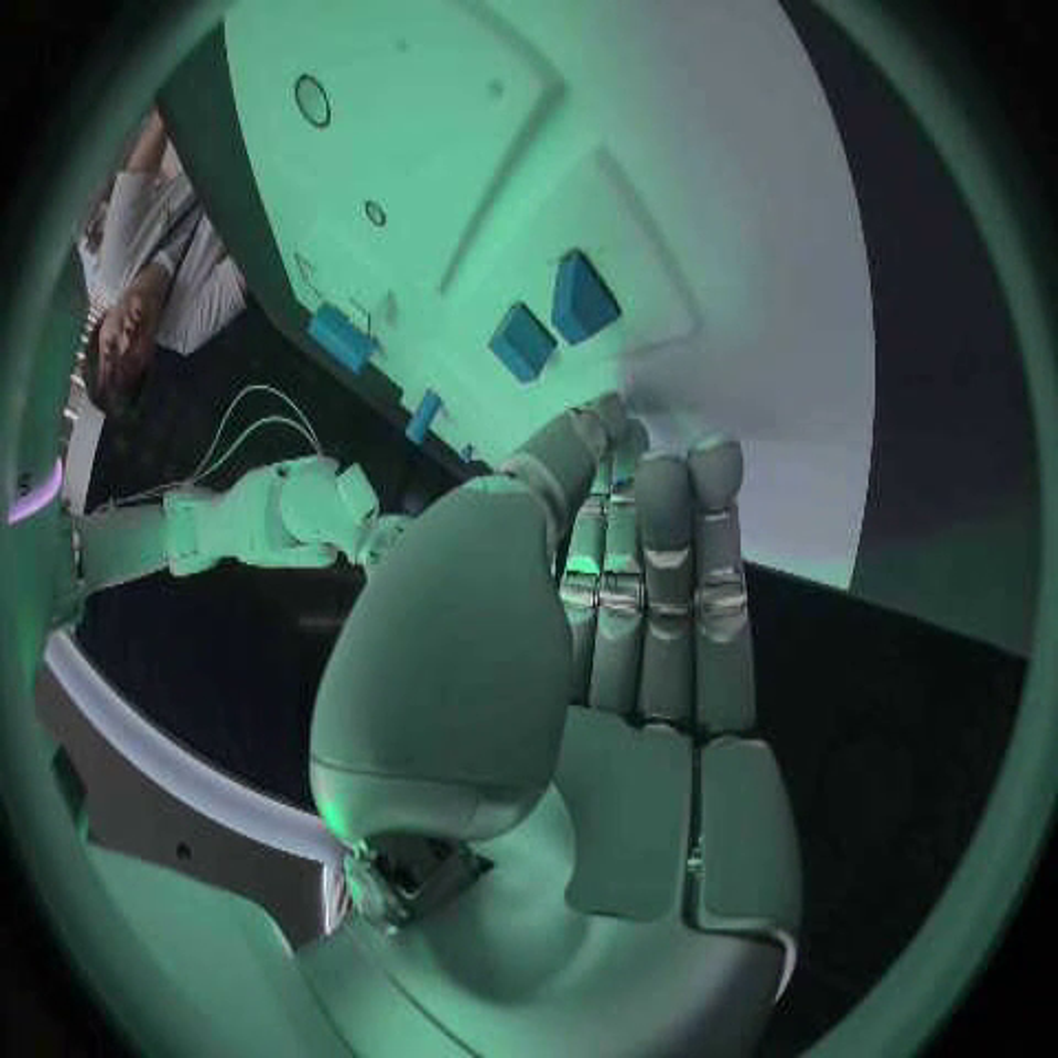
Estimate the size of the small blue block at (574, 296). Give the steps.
Physical size ≈ 1.9 cm
Endpoints: (558, 273), (598, 331)
Apparent size = √((598 - 558)² + (331 - 273)²) = 70 px
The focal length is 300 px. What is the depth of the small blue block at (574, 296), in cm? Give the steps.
Distance from the camera = focal length · physical size / apparent size = 300 · 1.9 / 70 = 8.1 cm
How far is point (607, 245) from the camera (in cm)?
6.9
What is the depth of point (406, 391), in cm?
30.1
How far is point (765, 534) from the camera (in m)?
0.146
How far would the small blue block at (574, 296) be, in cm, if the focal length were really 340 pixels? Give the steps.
Distance from the camera = focal length · physical size / apparent size = 340 · 1.9 / 70 = 9.2 cm
